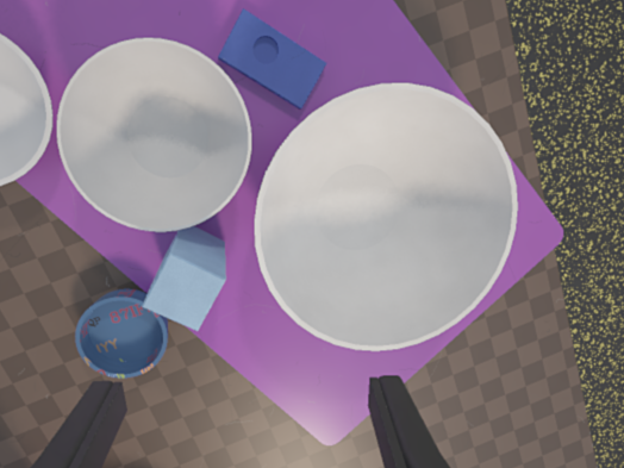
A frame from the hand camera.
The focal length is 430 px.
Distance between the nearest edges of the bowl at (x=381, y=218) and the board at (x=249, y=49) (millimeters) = 22 mm
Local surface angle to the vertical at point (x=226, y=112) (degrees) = 27°
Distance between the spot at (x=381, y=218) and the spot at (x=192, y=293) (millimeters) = 150 mm
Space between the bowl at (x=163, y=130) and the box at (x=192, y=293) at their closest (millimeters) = 6 mm
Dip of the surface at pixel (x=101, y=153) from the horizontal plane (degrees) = 60°
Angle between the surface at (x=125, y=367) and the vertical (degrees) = 7°
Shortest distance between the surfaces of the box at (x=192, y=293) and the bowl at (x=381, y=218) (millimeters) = 19 mm
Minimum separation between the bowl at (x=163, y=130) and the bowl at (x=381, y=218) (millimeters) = 10 mm
